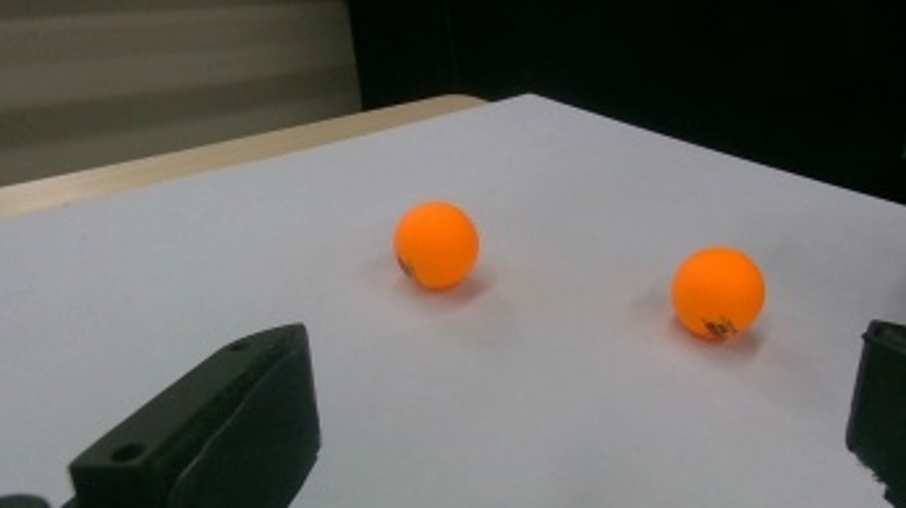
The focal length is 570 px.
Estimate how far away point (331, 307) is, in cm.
25.7
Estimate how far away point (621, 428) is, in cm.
21.0
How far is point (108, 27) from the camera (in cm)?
119.9
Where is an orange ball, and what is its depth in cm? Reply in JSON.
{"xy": [435, 242], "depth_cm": 25.3}
